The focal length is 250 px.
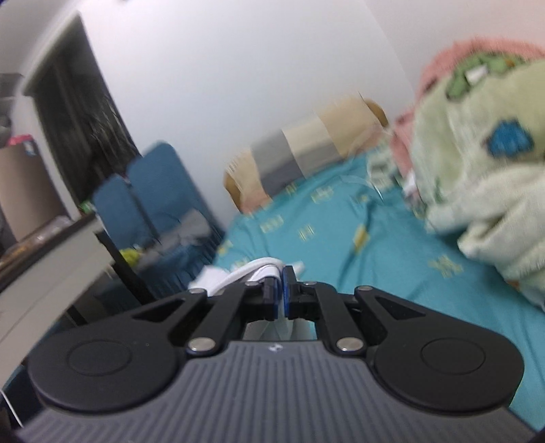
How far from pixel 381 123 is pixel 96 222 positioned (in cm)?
125.6

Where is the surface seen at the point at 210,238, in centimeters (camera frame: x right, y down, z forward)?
(-32.2, 12.8, 120.1)

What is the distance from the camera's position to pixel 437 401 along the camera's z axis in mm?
31

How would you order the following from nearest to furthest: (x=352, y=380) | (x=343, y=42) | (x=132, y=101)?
(x=352, y=380) → (x=343, y=42) → (x=132, y=101)

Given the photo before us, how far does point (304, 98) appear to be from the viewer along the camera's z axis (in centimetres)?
119.5

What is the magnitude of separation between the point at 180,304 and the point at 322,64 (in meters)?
1.332

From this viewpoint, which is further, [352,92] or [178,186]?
[178,186]

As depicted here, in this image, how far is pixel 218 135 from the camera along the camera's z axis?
1.299m

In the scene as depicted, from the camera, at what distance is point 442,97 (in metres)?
0.305

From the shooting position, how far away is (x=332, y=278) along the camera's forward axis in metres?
0.419

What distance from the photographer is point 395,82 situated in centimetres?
112.0

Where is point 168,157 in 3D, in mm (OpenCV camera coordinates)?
(-621, -309, 1342)

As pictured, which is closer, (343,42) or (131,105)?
(343,42)

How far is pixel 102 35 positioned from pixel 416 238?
198.7 cm

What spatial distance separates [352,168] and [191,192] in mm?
913

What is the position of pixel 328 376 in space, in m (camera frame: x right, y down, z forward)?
(0.011, 0.036, 0.046)

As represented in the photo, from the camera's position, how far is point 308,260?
1.724 feet

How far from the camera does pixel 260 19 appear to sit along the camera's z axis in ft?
3.465

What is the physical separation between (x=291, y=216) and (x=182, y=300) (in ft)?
2.340

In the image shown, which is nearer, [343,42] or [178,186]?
[343,42]

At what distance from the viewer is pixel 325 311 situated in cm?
7.4

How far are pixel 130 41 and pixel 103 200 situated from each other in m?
1.028

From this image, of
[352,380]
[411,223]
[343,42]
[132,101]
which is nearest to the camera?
[352,380]
